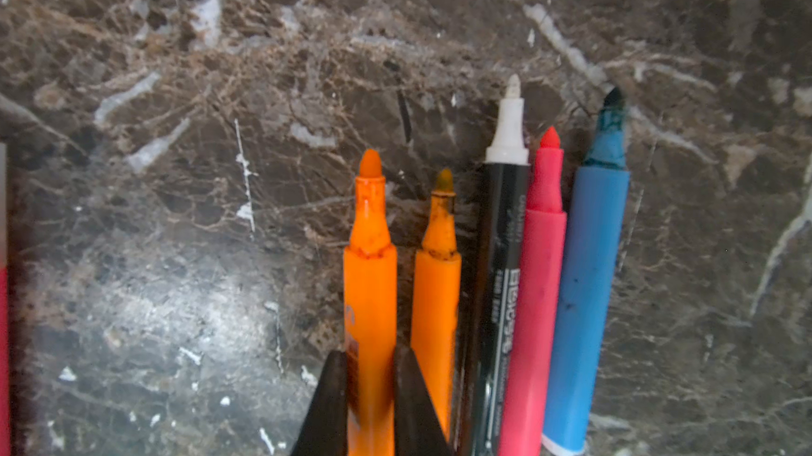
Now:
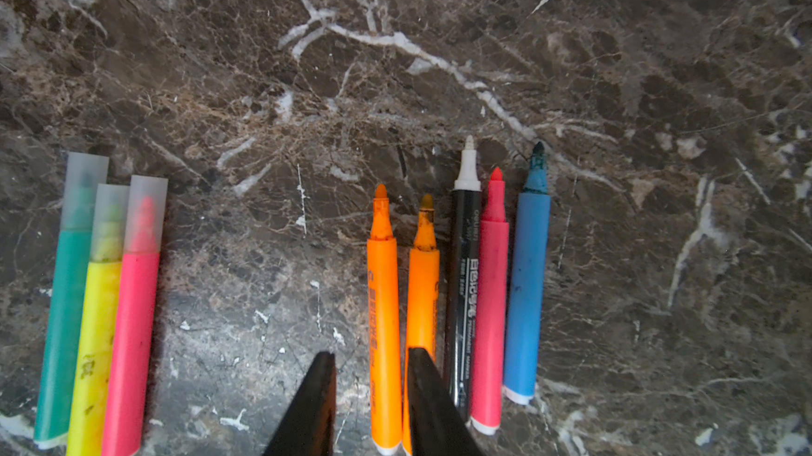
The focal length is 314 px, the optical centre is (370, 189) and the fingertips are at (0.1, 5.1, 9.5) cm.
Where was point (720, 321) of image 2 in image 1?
[809, 331]
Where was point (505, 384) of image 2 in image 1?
[546, 435]
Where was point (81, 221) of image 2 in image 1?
out of view
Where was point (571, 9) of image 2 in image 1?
out of view
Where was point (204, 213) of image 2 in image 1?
[80, 201]
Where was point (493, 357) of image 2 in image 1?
[533, 404]
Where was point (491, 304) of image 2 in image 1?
[535, 331]
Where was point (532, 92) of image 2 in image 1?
[605, 9]
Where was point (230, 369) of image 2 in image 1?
[147, 431]
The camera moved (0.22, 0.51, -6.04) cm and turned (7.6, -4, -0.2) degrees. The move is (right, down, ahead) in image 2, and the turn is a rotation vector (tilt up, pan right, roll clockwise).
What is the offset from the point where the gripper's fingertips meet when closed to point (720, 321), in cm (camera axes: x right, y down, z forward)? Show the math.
Match in image 1: (809, 331)
Lens distortion: small
With the camera's turn undone = (809, 331) rotated by (-7.6, 4, 0.2) degrees = (921, 408)
Shift in x = 921 − 720 = 201 px
Pixels from centre = 921 − 370 = 551 px
Depth = (focal length × move right − pixels from centre × move ahead) ÷ shift = (314 × 0.22 − 551 × (-6.04)) ÷ 201 = (69.08 − (-3328.04)) ÷ 201 = 3397.12 ÷ 201 = 16.9 cm
Right of the camera ≈ 18.9 cm
Down from the camera ≈ 6.7 cm
Offset = (right, down, depth) − fingertips = (18.9, 6.7, 16.9) − (0.1, 5.1, 9.5) = (18.8, 1.6, 7.4) cm
Between the fingers? no
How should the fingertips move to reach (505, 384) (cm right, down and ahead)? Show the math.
Match in image 1: (546, 435)
Lens distortion: small
With the camera's turn undone = (546, 435) rotated by (-7.6, 4, 0.2) degrees = (601, 526)
Shift in y = 526 − 384 = 142 px
Pixels from centre = 526 − 189 = 337 px
Depth = (focal length × move down − pixels from centre × move ahead) ÷ shift = (314 × 0.51 − 337 × (-6.04)) ÷ 142 = (160.14 − (-2035.48)) ÷ 142 = 2195.62 ÷ 142 = 15.5 cm
Right of the camera ≈ 6.7 cm
Down from the camera ≈ 9.0 cm
Offset = (right, down, depth) − fingertips = (6.7, 9.0, 15.5) − (0.1, 5.1, 9.5) = (6.6, 3.9, 6.0) cm
Between the fingers? no
